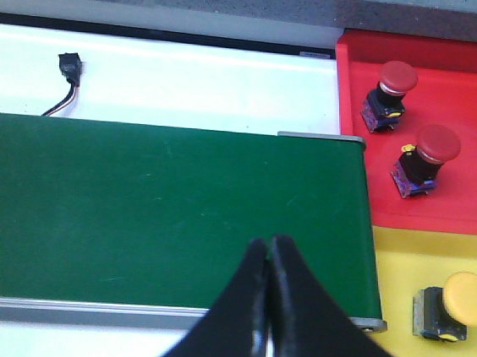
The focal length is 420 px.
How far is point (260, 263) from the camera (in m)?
0.095
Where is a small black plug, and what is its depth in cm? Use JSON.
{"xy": [70, 65], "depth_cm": 45.3}
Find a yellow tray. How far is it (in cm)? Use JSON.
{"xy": [416, 259], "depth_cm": 38.0}
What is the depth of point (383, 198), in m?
0.410
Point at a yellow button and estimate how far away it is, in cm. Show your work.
Pixel: (470, 301)
Opposite edges: (470, 273), (470, 326)
Apparent span = 326 − 273 = 53 px
Actual span ≈ 3.6 cm
Depth = focal length × actual span / apparent span = 420 × 3.6 / 53 = 28.5 cm
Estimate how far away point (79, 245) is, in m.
0.294
